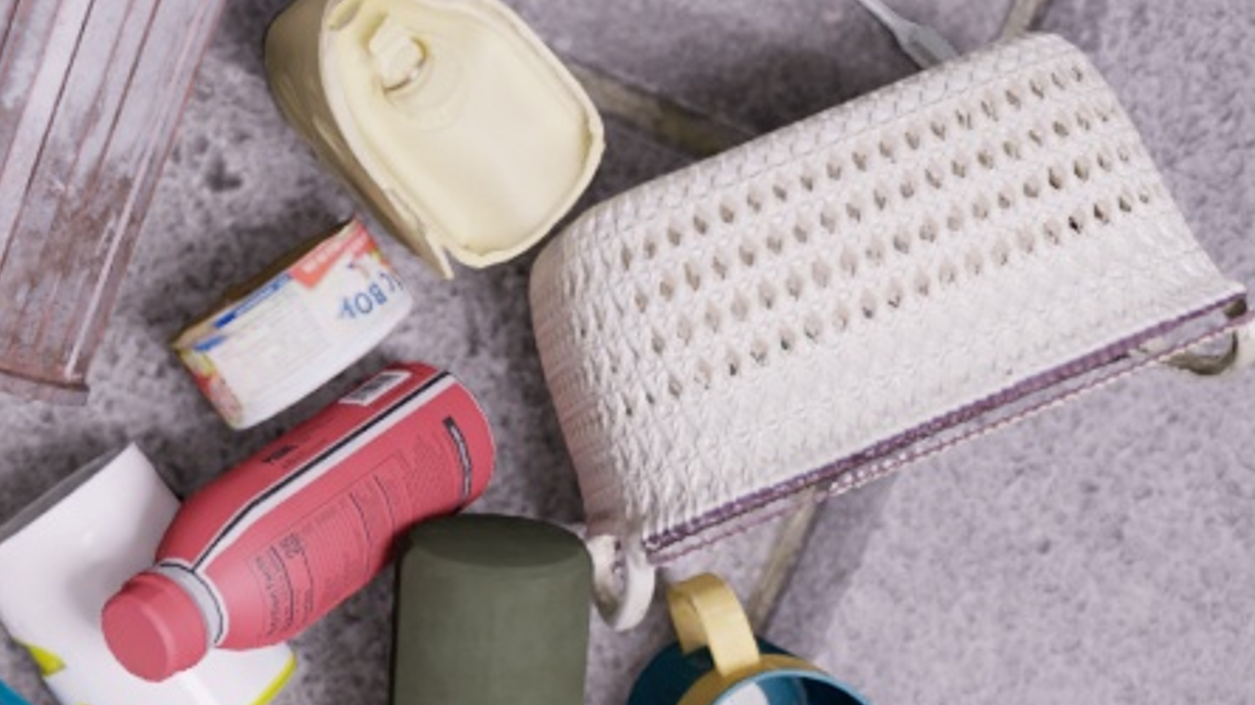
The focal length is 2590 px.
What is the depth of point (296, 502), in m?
0.905
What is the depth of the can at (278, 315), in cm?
96.2
